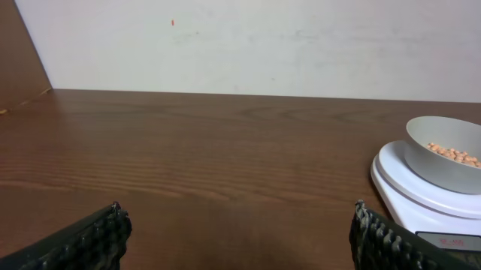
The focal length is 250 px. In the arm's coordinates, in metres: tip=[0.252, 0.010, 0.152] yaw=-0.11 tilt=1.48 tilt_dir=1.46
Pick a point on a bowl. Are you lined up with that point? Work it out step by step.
Bowl: at (453, 133)
Where the gripper would land if it went straight down: below the image
Error right in the image ≈ 0.290 m
Error up in the image ≈ 0.222 m
Image right, in the arm's axes = (cos(yaw), sin(yaw)) = (cos(-0.11), sin(-0.11)) = (0.994, -0.110)
Image up, in the arm's axes = (-sin(yaw), cos(yaw)) = (0.110, 0.994)
Move = error right × image right + error up × image up = 0.290 × (0.994, -0.110) + 0.222 × (0.110, 0.994) = (0.313, 0.189) m
New position = tip + move = (0.252, 0.010) + (0.313, 0.189) = (0.565, 0.199) m
Length of the move = √(0.313² + 0.189²) = 0.366 m
Lined up (within 0.02 m)? 0.366 ≥ 0.02, so no
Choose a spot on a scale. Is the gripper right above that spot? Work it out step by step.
Scale: at (437, 212)
Where the gripper would land if it went straight down: below the image
Error right in the image ≈ 0.218 m
Error up in the image ≈ 0.123 m
Image right, in the arm's axes = (cos(yaw), sin(yaw)) = (cos(-0.11), sin(-0.11)) = (0.994, -0.110)
Image up, in the arm's axes = (-sin(yaw), cos(yaw)) = (0.110, 0.994)
Move = error right × image right + error up × image up = 0.218 × (0.994, -0.110) + 0.123 × (0.110, 0.994) = (0.230, 0.098) m
New position = tip + move = (0.252, 0.010) + (0.230, 0.098) = (0.482, 0.108) m
Length of the move = √(0.230² + 0.098²) = 0.250 m
Lined up (within 0.02 m)? 0.250 ≥ 0.02, so no
